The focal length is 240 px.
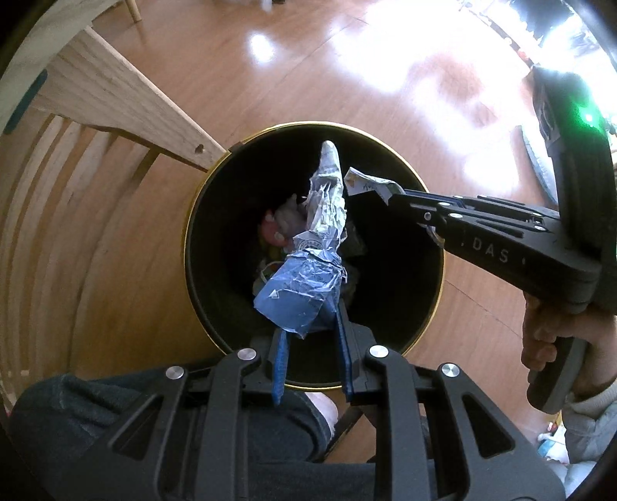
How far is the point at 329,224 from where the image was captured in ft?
0.41

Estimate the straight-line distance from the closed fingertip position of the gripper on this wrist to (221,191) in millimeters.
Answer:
132

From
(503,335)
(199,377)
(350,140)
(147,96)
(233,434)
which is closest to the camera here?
(233,434)

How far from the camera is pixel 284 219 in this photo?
0.32 m

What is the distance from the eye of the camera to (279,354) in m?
0.08

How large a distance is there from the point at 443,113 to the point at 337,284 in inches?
31.53

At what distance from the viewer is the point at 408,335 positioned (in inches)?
8.26

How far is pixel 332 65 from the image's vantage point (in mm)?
542

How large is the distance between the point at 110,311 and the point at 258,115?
57.5 centimetres

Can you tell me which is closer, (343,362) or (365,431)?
(343,362)

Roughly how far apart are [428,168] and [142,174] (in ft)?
2.33

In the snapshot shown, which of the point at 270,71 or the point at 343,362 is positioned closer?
the point at 343,362

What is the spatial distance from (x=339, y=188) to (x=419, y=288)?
15.8 centimetres

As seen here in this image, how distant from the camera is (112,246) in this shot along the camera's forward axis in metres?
0.40

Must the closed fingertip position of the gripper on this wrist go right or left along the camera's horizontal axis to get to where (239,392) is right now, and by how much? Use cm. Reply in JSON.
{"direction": "left", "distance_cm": 2.0}

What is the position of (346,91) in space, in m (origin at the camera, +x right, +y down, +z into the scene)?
(0.099, -0.433, 0.537)

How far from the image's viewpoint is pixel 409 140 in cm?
55.2

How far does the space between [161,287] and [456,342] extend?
717 millimetres

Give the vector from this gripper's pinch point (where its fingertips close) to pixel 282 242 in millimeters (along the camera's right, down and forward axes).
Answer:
(-38, -46, 202)

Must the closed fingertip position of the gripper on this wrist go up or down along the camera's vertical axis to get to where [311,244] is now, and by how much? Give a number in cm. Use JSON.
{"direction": "up", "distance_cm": 3.8}

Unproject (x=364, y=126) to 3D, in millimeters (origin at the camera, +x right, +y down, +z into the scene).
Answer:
(139, -315, 532)

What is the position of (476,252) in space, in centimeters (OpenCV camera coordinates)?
(8.2, 0.1, 9.6)

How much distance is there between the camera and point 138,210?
420mm

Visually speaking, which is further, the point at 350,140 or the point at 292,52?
the point at 292,52

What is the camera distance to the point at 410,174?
0.699 feet

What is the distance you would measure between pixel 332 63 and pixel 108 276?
2.706ft

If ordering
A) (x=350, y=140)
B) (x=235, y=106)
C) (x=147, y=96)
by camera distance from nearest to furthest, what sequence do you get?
1. (x=147, y=96)
2. (x=350, y=140)
3. (x=235, y=106)
